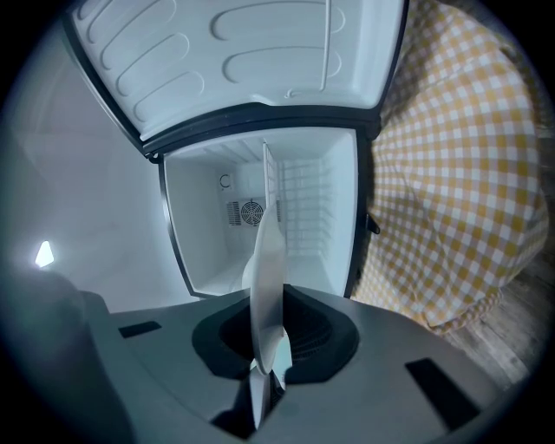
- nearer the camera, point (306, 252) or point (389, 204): point (389, 204)
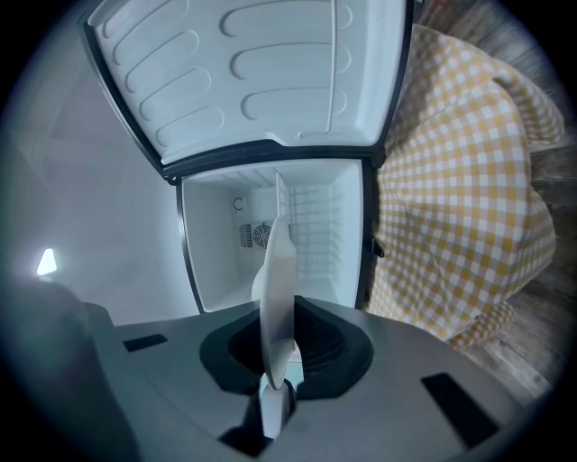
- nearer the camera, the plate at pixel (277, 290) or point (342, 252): plate at pixel (277, 290)
